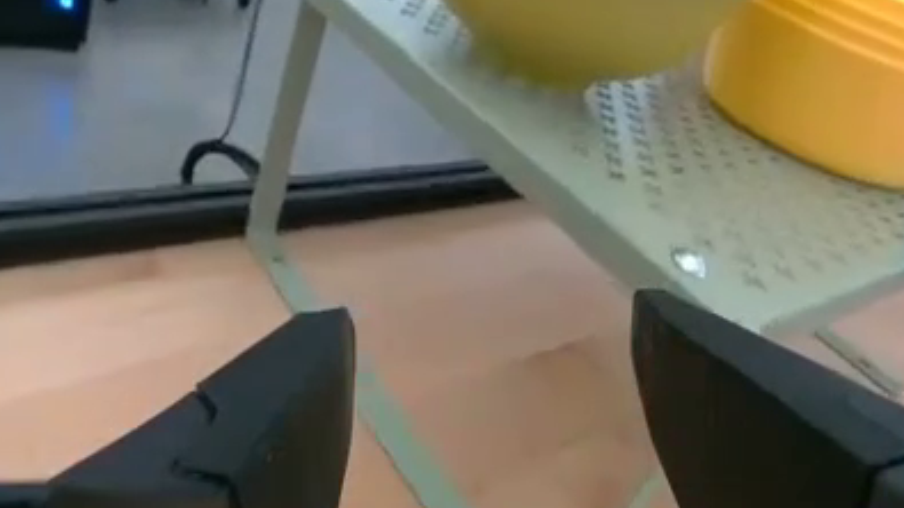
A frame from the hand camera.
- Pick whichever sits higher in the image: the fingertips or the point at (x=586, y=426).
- the fingertips
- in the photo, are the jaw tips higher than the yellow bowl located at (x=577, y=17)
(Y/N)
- N
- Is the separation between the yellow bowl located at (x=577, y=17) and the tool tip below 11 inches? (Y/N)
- Y
